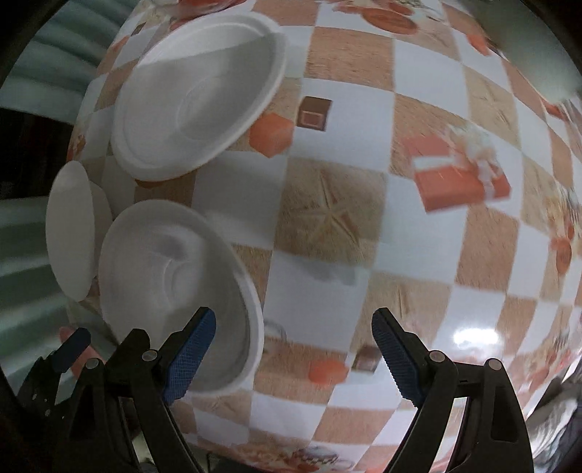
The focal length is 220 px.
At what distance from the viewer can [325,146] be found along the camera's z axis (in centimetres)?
14.9

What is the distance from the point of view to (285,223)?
16.3cm

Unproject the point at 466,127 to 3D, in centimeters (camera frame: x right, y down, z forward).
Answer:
(14.0, -9.6, 11.9)

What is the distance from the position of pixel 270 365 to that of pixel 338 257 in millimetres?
117

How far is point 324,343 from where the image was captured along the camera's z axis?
0.561ft

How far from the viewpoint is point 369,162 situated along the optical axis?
0.144m

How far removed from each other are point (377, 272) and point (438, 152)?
103 millimetres

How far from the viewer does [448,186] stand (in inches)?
5.24

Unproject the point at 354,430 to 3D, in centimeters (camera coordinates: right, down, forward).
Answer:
(7.0, 20.7, 18.2)

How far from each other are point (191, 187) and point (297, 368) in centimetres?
18.6

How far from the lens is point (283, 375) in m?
0.184

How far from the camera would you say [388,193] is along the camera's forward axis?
145 millimetres

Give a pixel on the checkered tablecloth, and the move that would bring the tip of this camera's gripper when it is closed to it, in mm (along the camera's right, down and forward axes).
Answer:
(331, 226), offset (27, -52, 28)

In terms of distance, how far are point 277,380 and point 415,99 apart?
0.891 feet

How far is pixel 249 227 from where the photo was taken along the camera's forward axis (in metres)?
0.169
